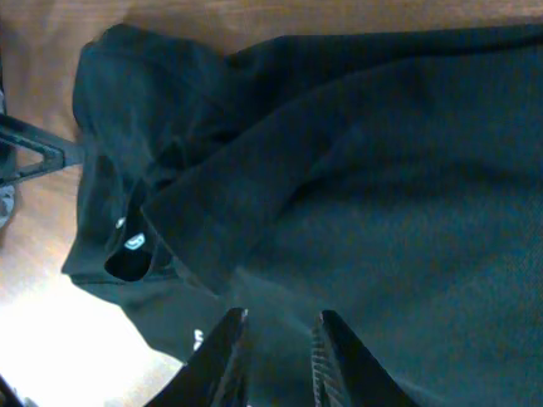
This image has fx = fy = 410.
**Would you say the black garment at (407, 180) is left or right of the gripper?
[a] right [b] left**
a

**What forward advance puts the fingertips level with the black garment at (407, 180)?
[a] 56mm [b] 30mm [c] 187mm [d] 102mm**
d

